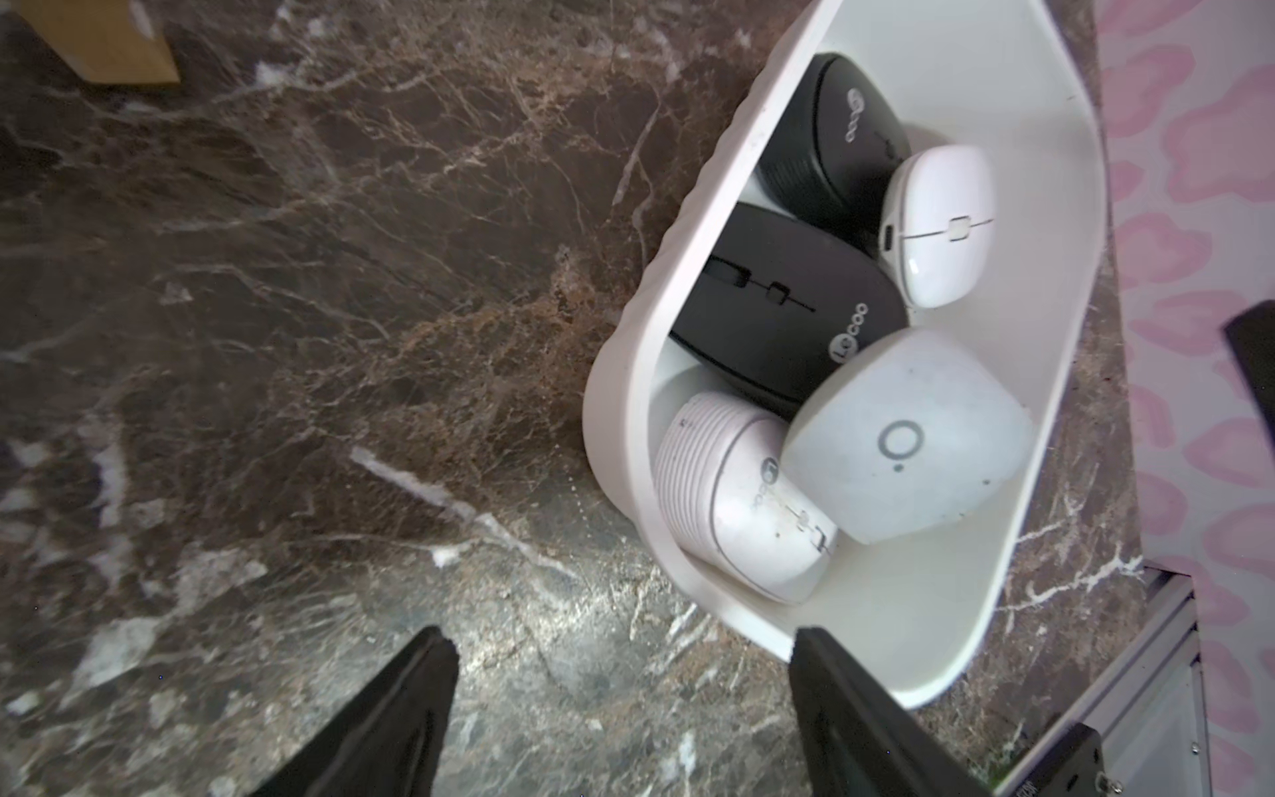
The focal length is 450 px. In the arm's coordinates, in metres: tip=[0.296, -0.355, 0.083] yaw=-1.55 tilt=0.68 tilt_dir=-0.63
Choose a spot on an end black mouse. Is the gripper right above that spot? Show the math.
End black mouse: at (794, 300)
Spot straight below the gripper: (541, 564)
Error right in the image ≈ 0.077 m
Error up in the image ≈ 0.083 m
Image right, in the arm's axes = (cos(yaw), sin(yaw)) = (cos(-1.55), sin(-1.55)) = (0.021, -1.000)
Image up, in the arm's axes = (-sin(yaw), cos(yaw)) = (1.000, 0.021)
Move = error right × image right + error up × image up = 0.077 × (0.021, -1.000) + 0.083 × (1.000, 0.021) = (0.085, -0.075) m
Target = tip + move = (0.296, -0.355) + (0.085, -0.075) = (0.381, -0.430) m
Distance to move = √(0.085² + (-0.075)²) = 0.113 m
Lined up (within 0.02 m)? 0.113 ≥ 0.02, so no
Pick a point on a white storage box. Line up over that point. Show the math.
White storage box: at (971, 70)
Spot straight below the gripper: (541, 564)
Error right in the image ≈ 0.167 m
Error up in the image ≈ 0.180 m
Image right, in the arm's axes = (cos(yaw), sin(yaw)) = (cos(-1.55), sin(-1.55)) = (0.021, -1.000)
Image up, in the arm's axes = (-sin(yaw), cos(yaw)) = (1.000, 0.021)
Move = error right × image right + error up × image up = 0.167 × (0.021, -1.000) + 0.180 × (1.000, 0.021) = (0.184, -0.163) m
Target = tip + move = (0.296, -0.355) + (0.184, -0.163) = (0.480, -0.518) m
Distance to move = √(0.184² + (-0.163)²) = 0.246 m
Lined up to begin with (within 0.02 m)? 0.246 ≥ 0.02, so no
